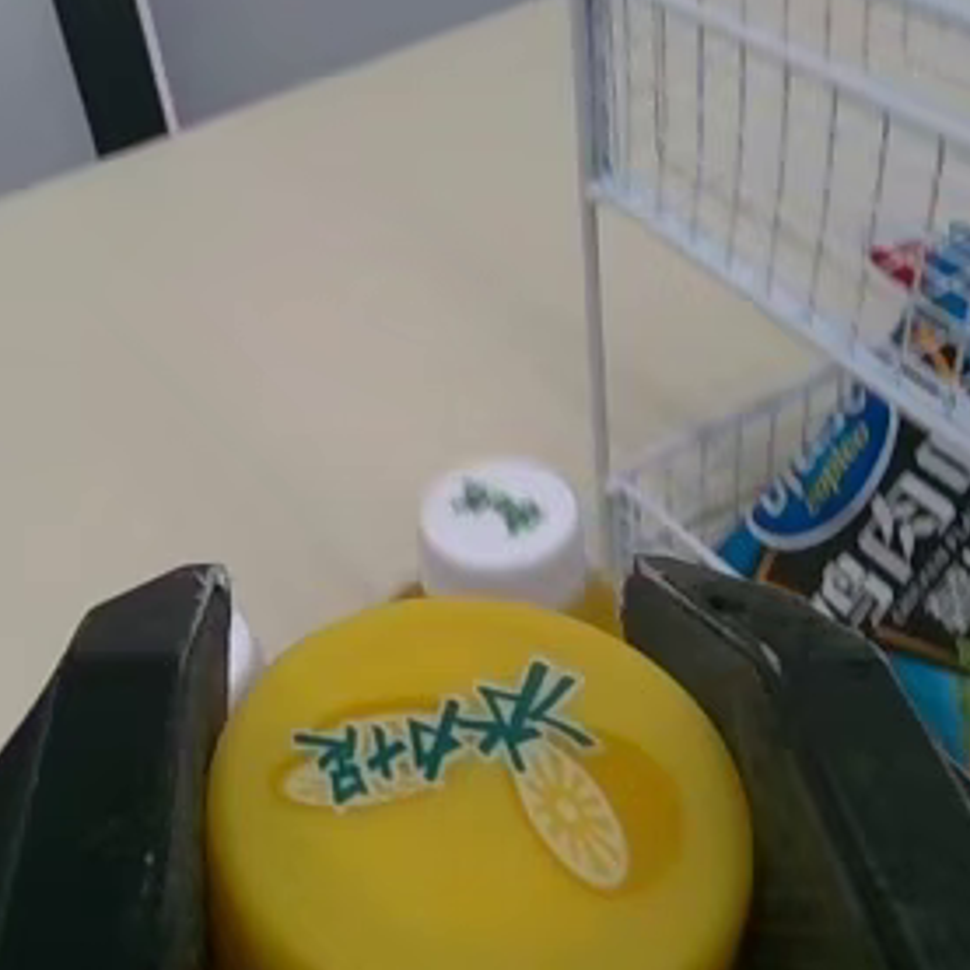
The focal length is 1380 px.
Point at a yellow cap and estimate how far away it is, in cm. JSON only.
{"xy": [474, 852], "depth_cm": 7.3}
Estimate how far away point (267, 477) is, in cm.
49.8
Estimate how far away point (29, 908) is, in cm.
6.1
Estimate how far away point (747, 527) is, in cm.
36.5
